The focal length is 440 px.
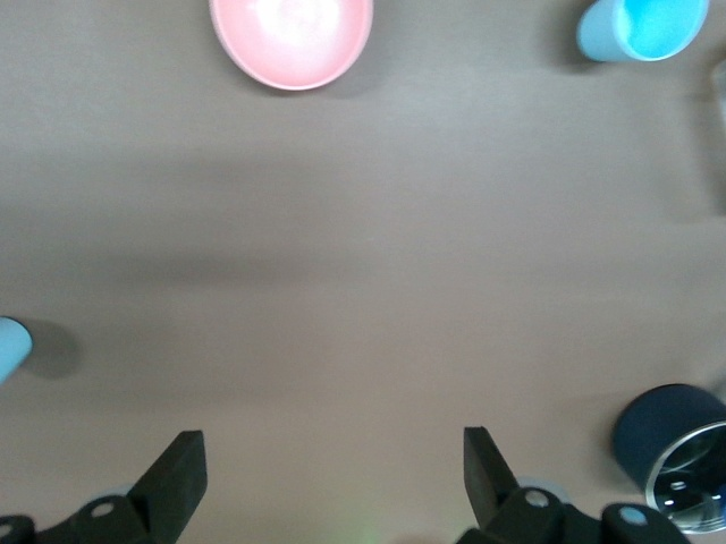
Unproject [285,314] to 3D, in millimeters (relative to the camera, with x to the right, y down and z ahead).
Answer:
(-96, 49, 525)

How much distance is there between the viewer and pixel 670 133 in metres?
0.483

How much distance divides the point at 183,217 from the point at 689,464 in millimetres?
713

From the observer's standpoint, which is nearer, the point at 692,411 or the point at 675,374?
the point at 692,411

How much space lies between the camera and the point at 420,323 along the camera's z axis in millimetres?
540

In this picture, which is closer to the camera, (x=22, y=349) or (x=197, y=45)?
(x=197, y=45)

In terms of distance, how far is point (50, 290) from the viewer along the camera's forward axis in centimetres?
49.8

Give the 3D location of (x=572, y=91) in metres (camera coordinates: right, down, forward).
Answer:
(0.220, -0.194, 0.463)

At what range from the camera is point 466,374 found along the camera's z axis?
1.863 ft

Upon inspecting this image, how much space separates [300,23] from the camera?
1.369 ft

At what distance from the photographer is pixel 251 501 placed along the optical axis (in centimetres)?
61.5

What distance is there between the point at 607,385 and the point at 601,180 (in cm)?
27.9

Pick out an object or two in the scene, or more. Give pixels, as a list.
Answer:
- pot (681, 455)

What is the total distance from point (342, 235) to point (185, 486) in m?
0.383

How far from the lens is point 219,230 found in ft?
1.601

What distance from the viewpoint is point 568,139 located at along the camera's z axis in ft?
1.571

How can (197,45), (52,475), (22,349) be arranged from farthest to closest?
1. (52,475)
2. (22,349)
3. (197,45)

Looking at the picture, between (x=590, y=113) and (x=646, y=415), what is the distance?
1.285 feet
